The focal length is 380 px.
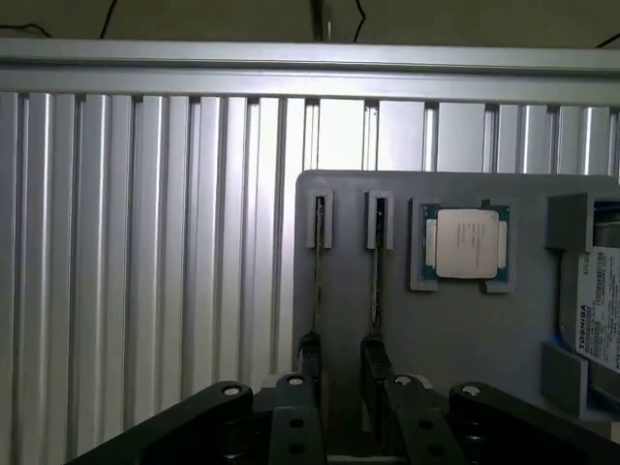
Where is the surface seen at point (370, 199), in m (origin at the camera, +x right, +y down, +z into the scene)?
(0.036, -0.022, 0.223)

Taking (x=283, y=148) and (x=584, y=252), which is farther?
(x=283, y=148)

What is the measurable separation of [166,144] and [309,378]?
0.674 ft

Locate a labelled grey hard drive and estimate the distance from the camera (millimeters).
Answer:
[603, 311], 196 millimeters

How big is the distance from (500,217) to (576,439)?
0.17 m

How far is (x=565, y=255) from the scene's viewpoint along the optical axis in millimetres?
230

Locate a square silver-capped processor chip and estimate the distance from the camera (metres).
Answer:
[466,242], 0.229 metres

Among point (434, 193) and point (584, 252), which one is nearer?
point (584, 252)

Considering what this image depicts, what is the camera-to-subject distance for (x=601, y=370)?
197 mm

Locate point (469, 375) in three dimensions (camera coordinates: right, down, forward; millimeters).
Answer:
(103, 89, 244)

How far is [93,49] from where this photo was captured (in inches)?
10.09

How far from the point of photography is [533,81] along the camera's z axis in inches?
9.79

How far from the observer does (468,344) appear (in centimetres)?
24.3

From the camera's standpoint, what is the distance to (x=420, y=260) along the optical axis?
23.5 centimetres

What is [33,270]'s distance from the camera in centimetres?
26.3

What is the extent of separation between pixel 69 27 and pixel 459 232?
1305 mm

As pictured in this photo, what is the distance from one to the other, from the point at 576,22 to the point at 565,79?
1.05 m

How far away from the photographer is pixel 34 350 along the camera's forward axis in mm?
263
